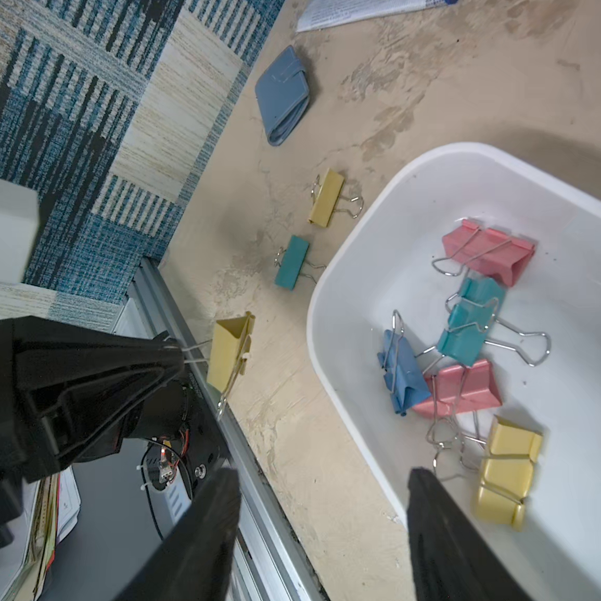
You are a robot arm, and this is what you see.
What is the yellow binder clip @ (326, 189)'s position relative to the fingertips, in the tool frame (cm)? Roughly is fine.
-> right: 0 cm, up: 2 cm, forward: 29 cm
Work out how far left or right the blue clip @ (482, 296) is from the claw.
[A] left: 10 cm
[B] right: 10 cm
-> [B] right: 10 cm
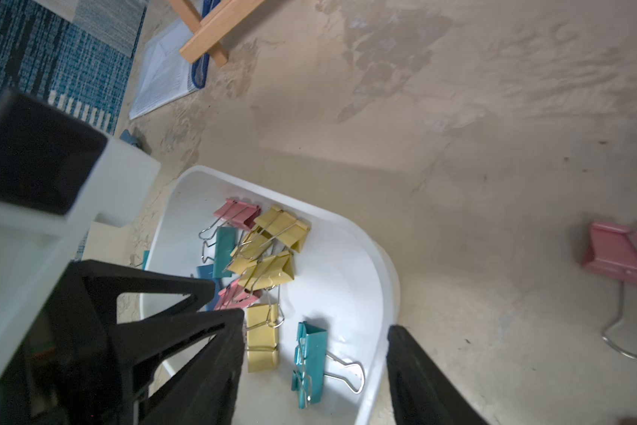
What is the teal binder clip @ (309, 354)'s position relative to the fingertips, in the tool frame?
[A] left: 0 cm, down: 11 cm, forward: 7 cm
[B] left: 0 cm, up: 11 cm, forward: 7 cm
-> [A] left: 0 cm, down: 11 cm, forward: 7 cm
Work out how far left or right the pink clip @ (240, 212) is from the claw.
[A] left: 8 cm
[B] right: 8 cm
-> [A] left: 8 cm
